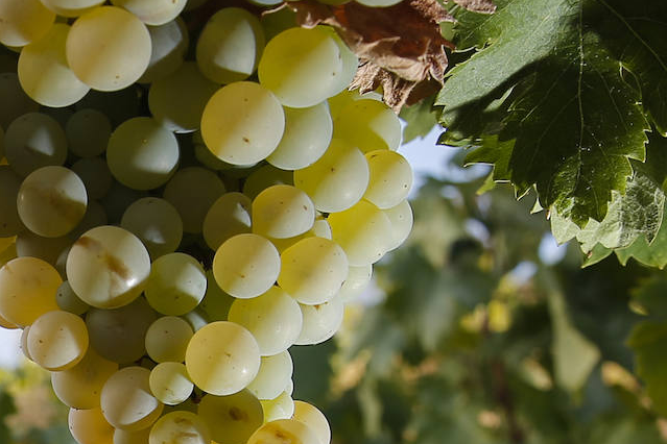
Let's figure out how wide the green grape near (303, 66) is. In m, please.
Somewhere near 0.018 m.
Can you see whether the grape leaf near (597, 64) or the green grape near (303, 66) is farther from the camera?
I think the grape leaf.
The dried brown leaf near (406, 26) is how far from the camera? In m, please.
About 0.312 m.
